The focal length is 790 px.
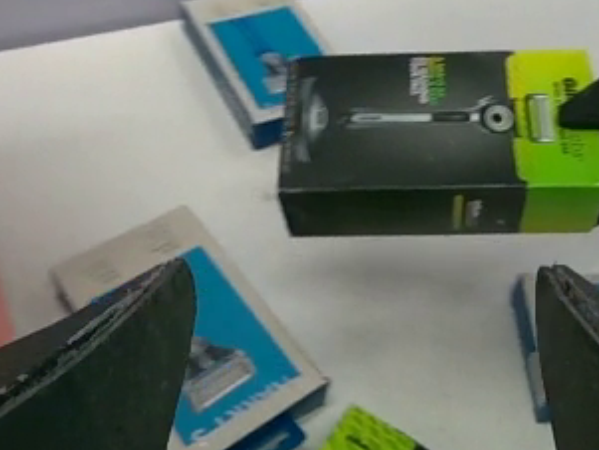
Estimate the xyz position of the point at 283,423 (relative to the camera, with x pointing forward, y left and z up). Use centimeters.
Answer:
(53.5, 0.9, -13.2)

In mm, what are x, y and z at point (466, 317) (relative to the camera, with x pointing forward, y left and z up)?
(617, -133, -74)

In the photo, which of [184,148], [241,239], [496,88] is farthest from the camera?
[184,148]

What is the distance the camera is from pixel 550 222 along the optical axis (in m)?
0.437

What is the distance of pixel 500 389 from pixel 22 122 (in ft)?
1.544

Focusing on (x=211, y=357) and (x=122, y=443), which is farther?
(x=211, y=357)

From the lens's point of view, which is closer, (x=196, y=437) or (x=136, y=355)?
(x=136, y=355)

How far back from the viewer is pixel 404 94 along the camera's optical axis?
45.4 centimetres

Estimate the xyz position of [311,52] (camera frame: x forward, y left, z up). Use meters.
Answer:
(0.754, -0.012, 0.166)

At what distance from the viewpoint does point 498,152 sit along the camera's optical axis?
16.79 inches

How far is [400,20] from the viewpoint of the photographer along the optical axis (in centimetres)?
85.0

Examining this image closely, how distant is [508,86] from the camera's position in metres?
0.446

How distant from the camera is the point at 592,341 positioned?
0.105 metres

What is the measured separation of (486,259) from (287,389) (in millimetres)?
217

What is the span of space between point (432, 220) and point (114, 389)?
1.156 feet

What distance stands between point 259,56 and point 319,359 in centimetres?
30.7

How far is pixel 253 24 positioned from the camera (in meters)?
0.775

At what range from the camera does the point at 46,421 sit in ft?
0.298

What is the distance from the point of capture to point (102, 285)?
1.906 ft

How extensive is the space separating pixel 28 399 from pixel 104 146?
0.645 m

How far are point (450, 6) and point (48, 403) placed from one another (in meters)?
0.850

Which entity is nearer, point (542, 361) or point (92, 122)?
point (542, 361)

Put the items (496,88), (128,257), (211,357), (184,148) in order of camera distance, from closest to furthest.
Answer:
(496,88)
(211,357)
(128,257)
(184,148)
